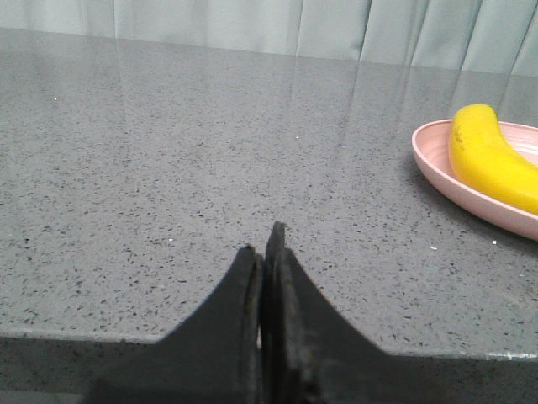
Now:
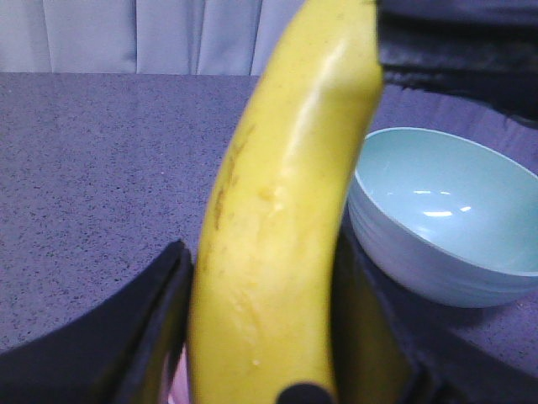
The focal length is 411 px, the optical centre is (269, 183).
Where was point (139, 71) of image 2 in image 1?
[361, 59]
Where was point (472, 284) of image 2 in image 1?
out of view
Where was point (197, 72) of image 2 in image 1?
[412, 64]
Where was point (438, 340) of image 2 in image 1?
on the gripper
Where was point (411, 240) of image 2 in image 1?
out of view
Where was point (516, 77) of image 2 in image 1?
moved
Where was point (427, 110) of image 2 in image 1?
out of view
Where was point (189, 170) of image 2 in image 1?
[416, 107]
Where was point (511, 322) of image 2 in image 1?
out of view
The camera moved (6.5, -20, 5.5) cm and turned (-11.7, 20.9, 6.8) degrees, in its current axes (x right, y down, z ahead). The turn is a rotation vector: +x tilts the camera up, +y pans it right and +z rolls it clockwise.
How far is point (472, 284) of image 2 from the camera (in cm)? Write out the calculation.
Match in image 1: out of view, so can't triangulate
Estimated depth ≈ 30.2 cm
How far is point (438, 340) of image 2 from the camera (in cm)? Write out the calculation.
Match in image 1: it moves with the camera, so can't triangulate
Estimated depth ≈ 7.7 cm
